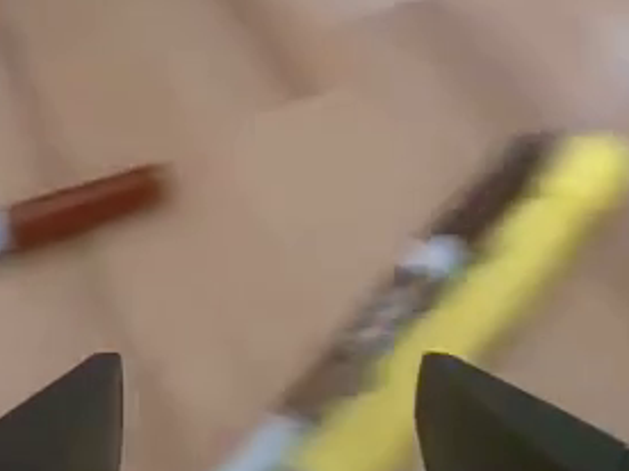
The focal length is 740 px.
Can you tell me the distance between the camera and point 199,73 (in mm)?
235

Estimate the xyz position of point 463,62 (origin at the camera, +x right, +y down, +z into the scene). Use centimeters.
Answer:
(4.5, -5.3, 24.0)

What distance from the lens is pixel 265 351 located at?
179 mm

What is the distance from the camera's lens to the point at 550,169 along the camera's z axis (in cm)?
20.2

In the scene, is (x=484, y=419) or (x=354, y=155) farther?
(x=354, y=155)

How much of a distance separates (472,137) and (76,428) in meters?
0.17

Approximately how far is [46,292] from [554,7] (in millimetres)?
185

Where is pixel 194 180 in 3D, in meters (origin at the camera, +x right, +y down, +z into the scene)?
(-0.034, -0.016, 0.209)

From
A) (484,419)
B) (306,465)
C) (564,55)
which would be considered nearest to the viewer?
(484,419)

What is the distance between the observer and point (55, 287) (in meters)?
0.19

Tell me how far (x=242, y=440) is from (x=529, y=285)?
77 millimetres

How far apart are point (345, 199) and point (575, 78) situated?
8.4cm

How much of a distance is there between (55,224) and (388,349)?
3.65 inches

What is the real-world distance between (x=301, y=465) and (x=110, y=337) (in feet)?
0.19

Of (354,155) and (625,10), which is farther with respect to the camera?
(625,10)

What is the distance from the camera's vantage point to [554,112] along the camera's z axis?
0.748 feet

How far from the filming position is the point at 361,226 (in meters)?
0.20

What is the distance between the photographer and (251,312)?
0.607ft

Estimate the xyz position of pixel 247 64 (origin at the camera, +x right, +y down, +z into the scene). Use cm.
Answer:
(-2.2, -5.4, 23.8)

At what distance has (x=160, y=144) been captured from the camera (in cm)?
21.7

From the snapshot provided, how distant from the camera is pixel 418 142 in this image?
0.722 feet

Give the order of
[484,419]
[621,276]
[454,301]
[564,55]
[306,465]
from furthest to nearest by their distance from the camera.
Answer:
[564,55] → [621,276] → [454,301] → [306,465] → [484,419]

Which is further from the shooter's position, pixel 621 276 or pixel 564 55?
pixel 564 55
